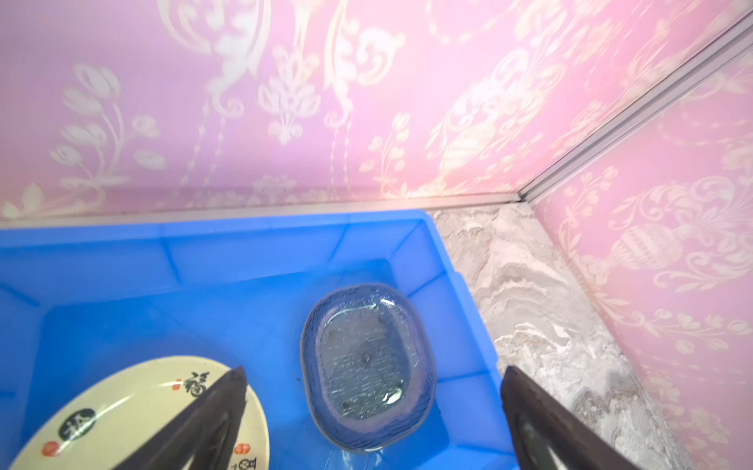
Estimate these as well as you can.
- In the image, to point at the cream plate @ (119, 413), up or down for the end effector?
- down
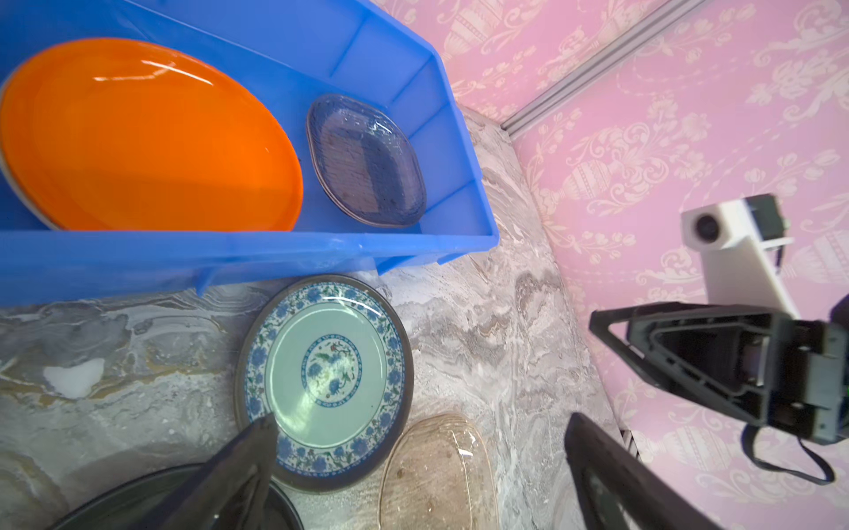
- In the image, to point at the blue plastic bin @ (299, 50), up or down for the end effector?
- up
